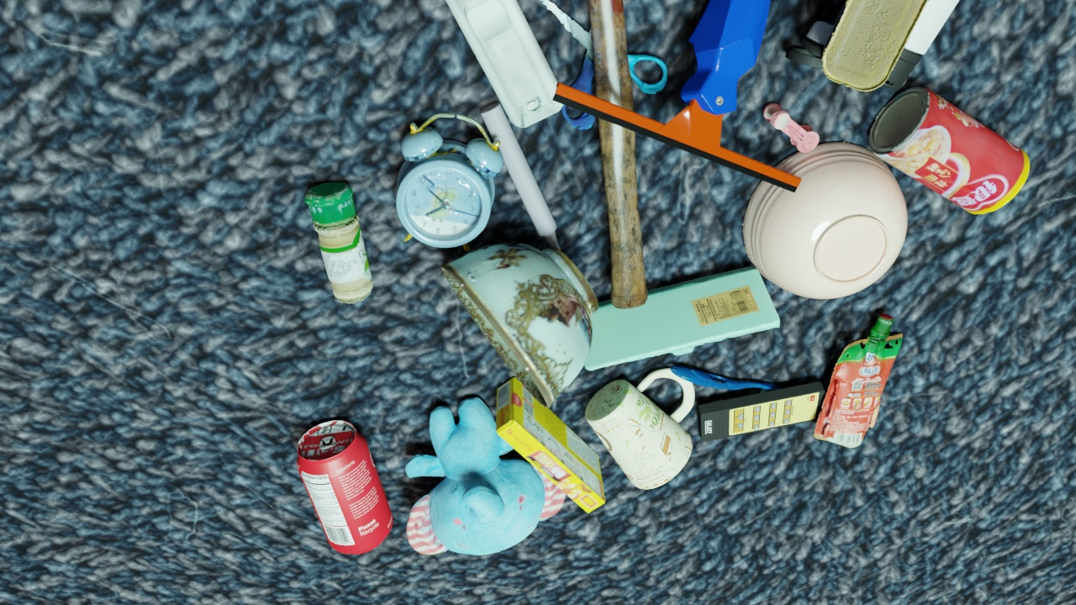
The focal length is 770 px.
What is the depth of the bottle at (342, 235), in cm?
70.3
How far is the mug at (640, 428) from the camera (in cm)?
81.7
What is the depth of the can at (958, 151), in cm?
67.5
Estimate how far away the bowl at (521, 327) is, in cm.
69.7
